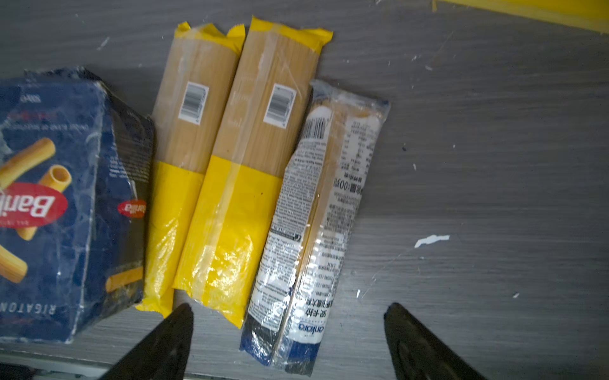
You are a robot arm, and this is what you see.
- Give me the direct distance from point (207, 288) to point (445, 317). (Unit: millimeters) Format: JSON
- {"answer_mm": 242}
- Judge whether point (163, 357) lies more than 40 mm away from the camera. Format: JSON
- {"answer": true}
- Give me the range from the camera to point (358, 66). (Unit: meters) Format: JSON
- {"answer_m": 0.232}
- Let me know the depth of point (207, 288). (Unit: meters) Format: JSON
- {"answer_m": 0.220}
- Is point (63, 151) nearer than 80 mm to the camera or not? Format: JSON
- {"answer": false}
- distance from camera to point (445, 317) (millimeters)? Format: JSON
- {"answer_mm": 212}
